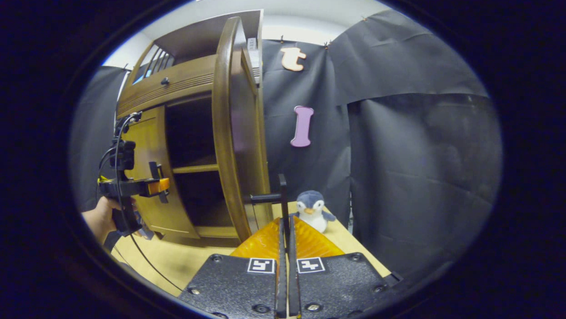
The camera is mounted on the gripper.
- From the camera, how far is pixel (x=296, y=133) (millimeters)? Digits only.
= 770
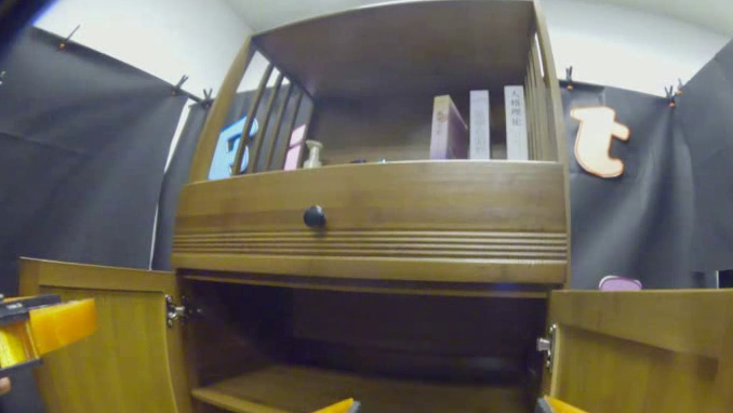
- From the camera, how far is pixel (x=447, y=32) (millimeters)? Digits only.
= 585
